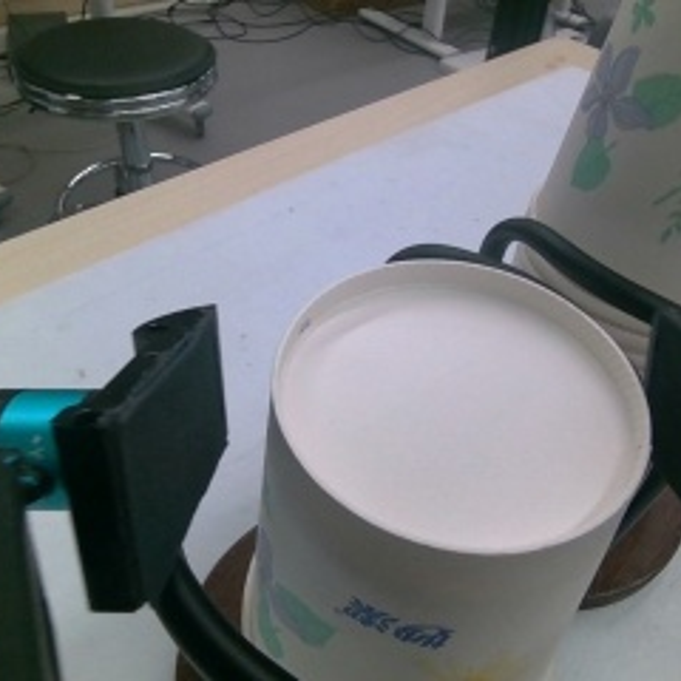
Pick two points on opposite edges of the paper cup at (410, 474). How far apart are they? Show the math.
Real span ≈ 5.2 cm
Endpoints: (269, 456), (626, 503)
Span in the image = sqrt((626 - 269)^2 + (503 - 456)^2) = 360 px
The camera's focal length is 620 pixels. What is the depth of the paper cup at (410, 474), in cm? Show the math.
Depth = focal length * real span / span in the image = 620 * 5.2 / 360 = 9.0 cm
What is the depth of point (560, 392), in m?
0.100
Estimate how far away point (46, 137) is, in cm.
159.0
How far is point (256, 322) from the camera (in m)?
0.295
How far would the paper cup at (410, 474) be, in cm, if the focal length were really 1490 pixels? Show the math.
Depth = focal length * real span / span in the image = 1490 * 5.2 / 360 = 21.5 cm
